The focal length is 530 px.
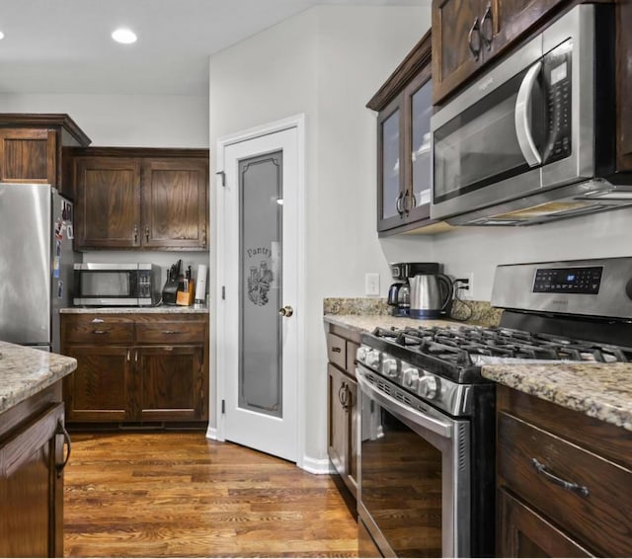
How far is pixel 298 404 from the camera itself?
3.10 meters

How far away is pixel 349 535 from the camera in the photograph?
2.21 m

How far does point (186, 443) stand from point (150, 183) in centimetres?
204

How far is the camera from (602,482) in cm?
80

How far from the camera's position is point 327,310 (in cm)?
305

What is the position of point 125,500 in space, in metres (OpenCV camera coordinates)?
(-0.93, 1.08, 2.59)

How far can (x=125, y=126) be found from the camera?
4574 millimetres

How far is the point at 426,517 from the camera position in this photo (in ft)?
4.46

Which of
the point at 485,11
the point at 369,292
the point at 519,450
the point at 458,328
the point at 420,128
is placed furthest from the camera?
the point at 369,292

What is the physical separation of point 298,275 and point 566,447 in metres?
2.32

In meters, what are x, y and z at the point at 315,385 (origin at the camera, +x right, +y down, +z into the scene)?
(0.00, 0.61, 3.05)

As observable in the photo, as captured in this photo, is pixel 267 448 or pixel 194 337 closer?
pixel 267 448

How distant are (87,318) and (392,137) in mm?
2525

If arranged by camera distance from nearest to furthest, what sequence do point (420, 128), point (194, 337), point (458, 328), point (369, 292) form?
point (458, 328)
point (420, 128)
point (369, 292)
point (194, 337)

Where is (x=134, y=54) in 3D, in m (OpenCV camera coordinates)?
(-1.29, -1.60, 3.77)

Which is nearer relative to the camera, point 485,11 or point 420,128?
point 485,11

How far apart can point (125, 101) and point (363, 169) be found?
2.60 m

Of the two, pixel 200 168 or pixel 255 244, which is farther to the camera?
pixel 200 168

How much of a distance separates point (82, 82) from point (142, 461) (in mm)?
3024

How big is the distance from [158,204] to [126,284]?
26.9 inches

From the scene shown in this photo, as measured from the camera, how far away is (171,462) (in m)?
3.15

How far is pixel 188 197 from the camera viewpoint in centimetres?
423

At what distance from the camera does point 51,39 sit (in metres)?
3.54
